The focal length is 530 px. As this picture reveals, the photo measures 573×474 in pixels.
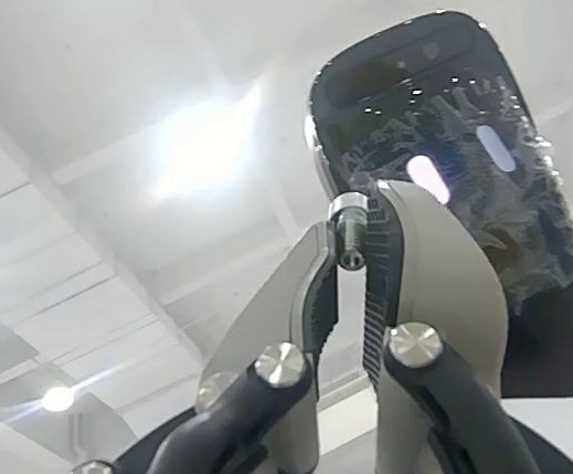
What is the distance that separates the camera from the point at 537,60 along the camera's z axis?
288.5 cm

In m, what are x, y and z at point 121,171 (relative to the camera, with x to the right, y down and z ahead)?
(-0.810, -0.335, 2.753)

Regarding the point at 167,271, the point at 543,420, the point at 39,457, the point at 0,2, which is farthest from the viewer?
the point at 39,457

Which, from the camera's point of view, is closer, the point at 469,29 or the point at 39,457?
the point at 469,29

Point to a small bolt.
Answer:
(348,214)

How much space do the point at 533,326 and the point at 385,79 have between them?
18.7cm

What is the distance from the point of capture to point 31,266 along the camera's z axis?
9.433 ft

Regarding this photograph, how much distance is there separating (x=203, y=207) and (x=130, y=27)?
1.007 metres

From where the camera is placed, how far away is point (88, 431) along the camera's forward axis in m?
3.690

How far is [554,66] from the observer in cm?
292.6

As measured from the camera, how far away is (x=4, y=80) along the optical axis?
2405 mm

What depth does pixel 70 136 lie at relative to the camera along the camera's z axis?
262.2cm

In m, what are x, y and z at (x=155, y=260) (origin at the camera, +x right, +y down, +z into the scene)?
(-0.725, 0.131, 3.130)

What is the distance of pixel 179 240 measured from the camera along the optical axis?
3.075 metres

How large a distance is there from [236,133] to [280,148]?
269mm

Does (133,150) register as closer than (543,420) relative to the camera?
No

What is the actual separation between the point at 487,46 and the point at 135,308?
303.0 cm

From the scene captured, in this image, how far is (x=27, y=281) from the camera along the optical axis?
115.25 inches
